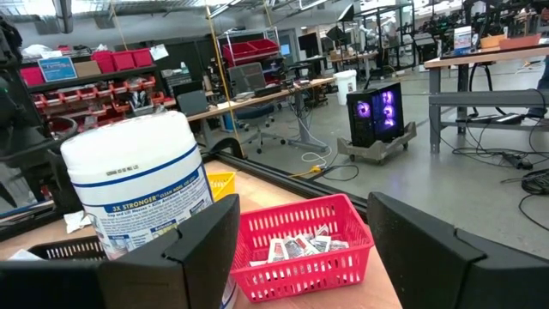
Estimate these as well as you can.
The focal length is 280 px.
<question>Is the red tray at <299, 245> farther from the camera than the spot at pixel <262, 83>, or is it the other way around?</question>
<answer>The spot at pixel <262, 83></answer>
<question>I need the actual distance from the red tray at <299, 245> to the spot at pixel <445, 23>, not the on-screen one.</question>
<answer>16.1 feet</answer>
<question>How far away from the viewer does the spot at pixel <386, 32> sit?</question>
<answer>15.0 feet</answer>
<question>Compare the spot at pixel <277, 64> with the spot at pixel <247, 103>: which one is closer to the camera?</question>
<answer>The spot at pixel <247, 103></answer>
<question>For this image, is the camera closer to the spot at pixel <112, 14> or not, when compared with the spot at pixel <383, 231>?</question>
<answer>No</answer>
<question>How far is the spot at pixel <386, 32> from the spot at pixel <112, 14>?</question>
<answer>13.6 feet</answer>
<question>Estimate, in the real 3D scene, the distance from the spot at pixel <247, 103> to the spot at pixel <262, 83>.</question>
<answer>2.7 feet</answer>
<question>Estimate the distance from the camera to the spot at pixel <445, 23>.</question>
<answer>13.2 feet</answer>
